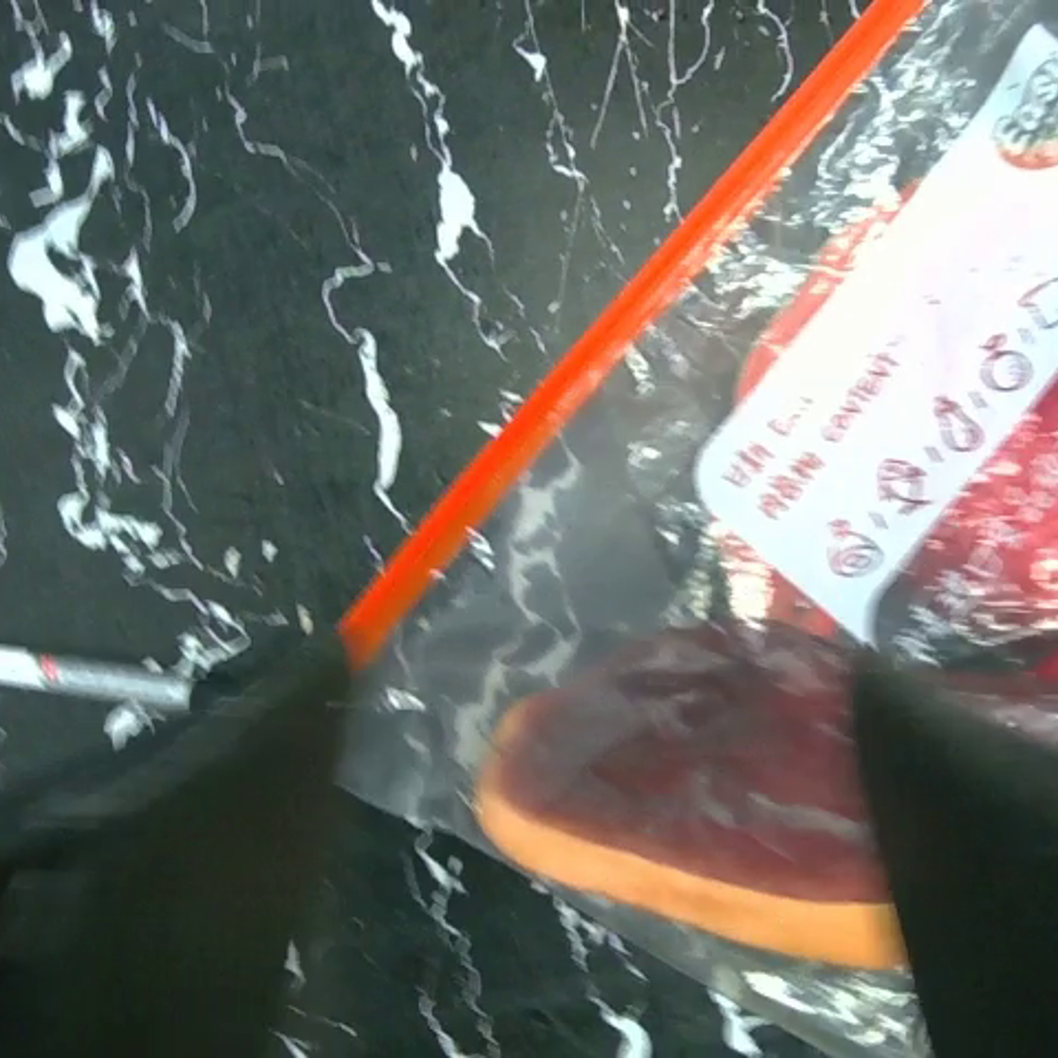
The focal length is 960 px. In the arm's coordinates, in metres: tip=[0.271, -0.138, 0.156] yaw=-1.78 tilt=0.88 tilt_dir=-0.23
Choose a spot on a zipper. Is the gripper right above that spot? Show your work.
Zipper: at (616, 331)
Where the gripper would land: (594, 604)
Offset right in the image ~ 0.007 m
Offset up in the image ~ 0.083 m
Image right, in the arm's axes = (cos(yaw), sin(yaw)) = (cos(-1.78), sin(-1.78)) = (-0.208, -0.978)
Image up, in the arm's axes = (-sin(yaw), cos(yaw)) = (0.978, -0.208)
Move = offset right * image right + offset up * image up = 0.007 * (-0.208, -0.978) + 0.083 * (0.978, -0.208) = (0.080, -0.024) m
Goal = tip + move = (0.271, -0.138) + (0.080, -0.024) = (0.351, -0.162) m
Distance to move = sqrt(0.080**2 + (-0.024)**2) = 0.084 m
Lined up (within 0.02 m)? 0.084 >= 0.02, so no
